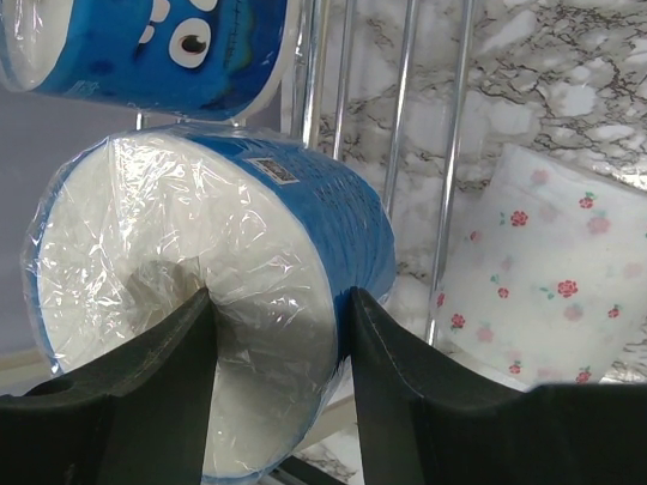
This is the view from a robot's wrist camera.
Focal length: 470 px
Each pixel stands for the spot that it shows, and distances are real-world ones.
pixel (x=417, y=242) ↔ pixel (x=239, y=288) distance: 0.298 m
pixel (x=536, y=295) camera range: 0.250 m
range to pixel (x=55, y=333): 0.154 m
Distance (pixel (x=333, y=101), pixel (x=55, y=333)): 0.366 m
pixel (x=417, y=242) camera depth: 0.411 m
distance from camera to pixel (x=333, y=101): 0.462 m
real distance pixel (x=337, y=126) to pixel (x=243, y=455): 0.362 m
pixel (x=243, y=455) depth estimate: 0.144 m
